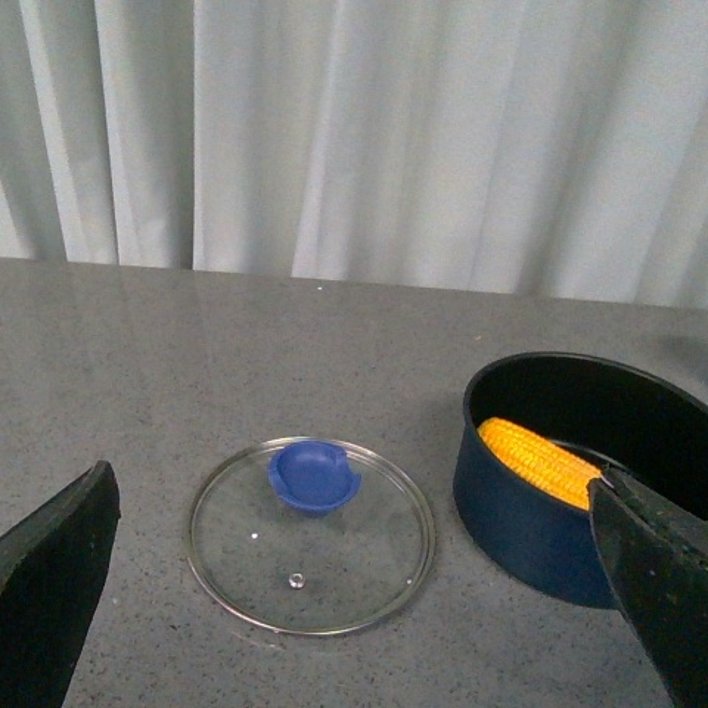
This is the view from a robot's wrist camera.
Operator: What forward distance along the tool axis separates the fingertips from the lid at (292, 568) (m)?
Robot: 0.181 m
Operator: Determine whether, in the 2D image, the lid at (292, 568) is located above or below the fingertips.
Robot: below
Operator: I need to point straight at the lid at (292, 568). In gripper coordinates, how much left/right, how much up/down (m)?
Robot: left 0.009 m; down 0.231 m
